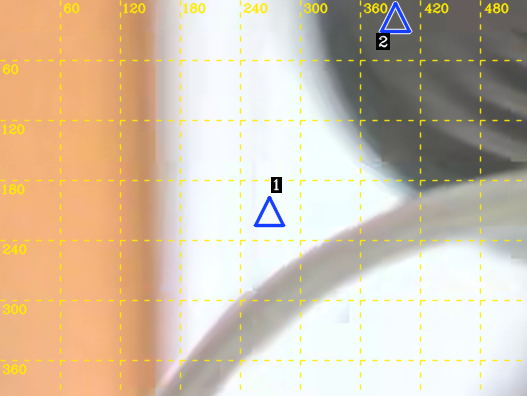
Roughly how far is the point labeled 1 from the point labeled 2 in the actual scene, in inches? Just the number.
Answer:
2.8
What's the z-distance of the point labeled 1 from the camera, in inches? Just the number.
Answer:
14.3
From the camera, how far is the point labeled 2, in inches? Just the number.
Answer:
14.5
